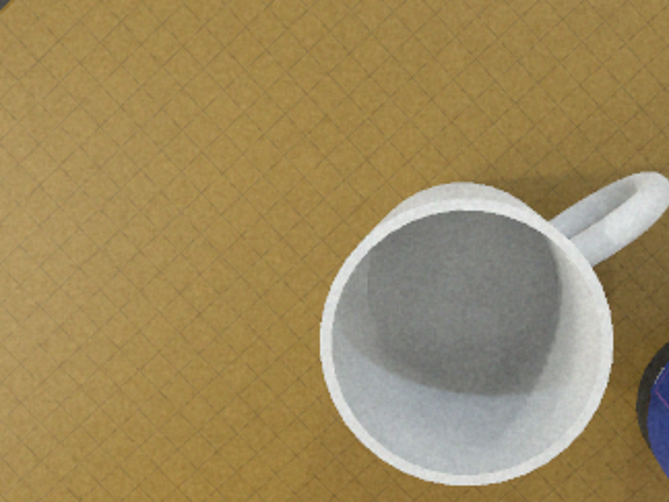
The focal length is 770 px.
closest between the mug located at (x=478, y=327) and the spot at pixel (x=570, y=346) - The spot at pixel (x=570, y=346)
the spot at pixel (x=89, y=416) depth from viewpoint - 12.9 in
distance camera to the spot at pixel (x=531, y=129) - 11.2 in
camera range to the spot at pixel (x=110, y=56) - 12.0 in
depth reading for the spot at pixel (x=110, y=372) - 12.7 in
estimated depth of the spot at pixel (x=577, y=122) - 11.1 in
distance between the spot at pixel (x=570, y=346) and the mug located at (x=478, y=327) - 2.1 in
